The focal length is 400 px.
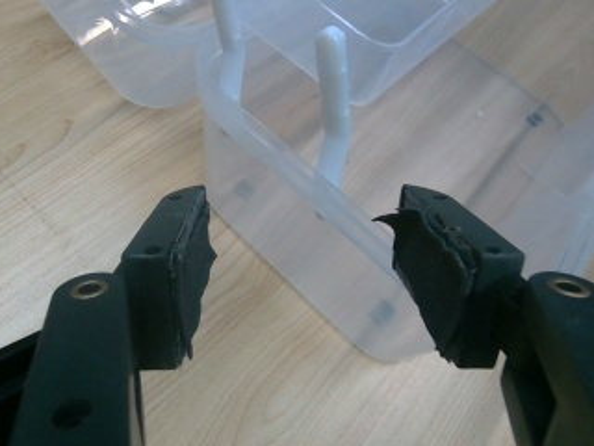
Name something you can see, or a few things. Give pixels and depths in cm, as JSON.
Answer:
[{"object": "box", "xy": [318, 244], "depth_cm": 22.2}]

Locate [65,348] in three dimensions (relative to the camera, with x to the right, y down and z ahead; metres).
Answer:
(-0.034, 0.019, 0.058)

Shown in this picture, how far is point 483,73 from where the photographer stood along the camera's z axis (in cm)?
38.9

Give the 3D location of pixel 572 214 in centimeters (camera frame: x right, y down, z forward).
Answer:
(13.7, -0.4, 20.7)

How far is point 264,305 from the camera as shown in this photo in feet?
0.78

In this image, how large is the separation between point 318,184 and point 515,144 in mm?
266

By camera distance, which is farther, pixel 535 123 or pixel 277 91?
pixel 535 123

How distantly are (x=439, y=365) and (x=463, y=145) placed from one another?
7.16 inches

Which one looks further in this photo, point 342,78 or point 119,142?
point 119,142

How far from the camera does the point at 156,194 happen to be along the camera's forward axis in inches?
9.98

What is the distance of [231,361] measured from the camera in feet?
0.72

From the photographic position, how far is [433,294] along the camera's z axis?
92 mm

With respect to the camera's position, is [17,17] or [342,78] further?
[17,17]

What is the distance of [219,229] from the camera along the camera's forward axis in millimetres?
252

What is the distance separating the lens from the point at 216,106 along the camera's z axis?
6.87 inches

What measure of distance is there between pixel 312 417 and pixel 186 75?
253mm

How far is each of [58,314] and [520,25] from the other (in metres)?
0.53

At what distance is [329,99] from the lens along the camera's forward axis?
0.481 ft
